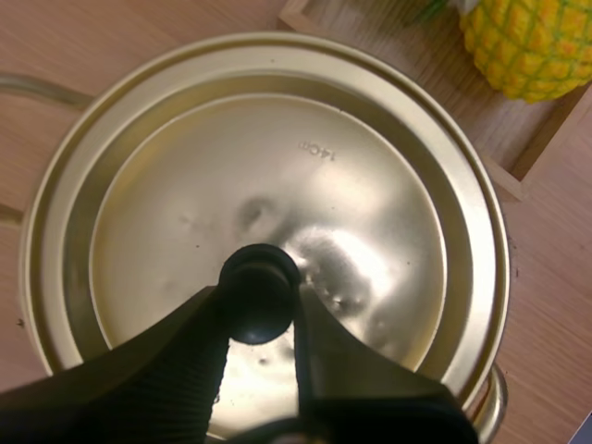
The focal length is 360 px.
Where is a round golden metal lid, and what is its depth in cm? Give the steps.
Pixel: (289, 141)
Edges: (39, 192), (502, 227)
Size in the image = √((502 - 39)² + (227 - 192)²) = 464 px
True size ≈ 16.6 cm
Distance = focal length · true size / size in the image = 360 · 16.6 / 464 = 12.9 cm
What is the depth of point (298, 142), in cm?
13.6
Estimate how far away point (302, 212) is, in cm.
13.9
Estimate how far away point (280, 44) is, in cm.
12.5
